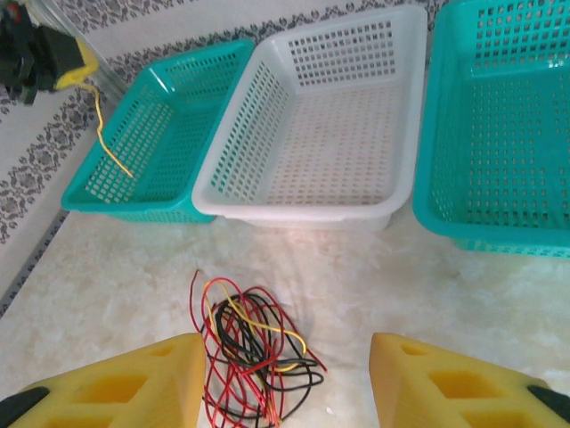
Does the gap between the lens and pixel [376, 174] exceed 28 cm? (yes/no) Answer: yes
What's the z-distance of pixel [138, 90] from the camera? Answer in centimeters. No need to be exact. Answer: 67 cm
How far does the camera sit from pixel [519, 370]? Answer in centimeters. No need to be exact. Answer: 31 cm
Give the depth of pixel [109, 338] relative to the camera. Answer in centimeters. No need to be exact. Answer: 50 cm
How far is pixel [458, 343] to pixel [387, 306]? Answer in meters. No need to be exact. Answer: 0.08 m
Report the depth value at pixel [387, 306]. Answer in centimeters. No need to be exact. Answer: 39 cm
